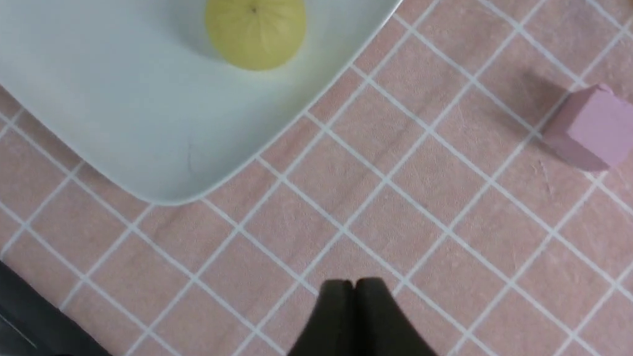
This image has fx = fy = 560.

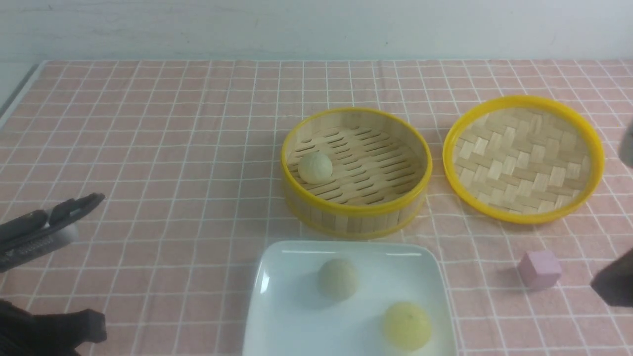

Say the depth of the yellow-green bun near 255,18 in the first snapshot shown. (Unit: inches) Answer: 11.7
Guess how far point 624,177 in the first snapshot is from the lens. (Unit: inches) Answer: 12.9
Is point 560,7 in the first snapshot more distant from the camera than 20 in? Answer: no
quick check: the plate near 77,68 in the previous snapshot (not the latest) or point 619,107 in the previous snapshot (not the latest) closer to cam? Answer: point 619,107 in the previous snapshot (not the latest)
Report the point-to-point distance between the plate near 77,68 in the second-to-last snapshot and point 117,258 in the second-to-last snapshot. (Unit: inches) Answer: 4.6
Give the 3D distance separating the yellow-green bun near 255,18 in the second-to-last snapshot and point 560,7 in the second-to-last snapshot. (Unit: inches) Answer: 7.2
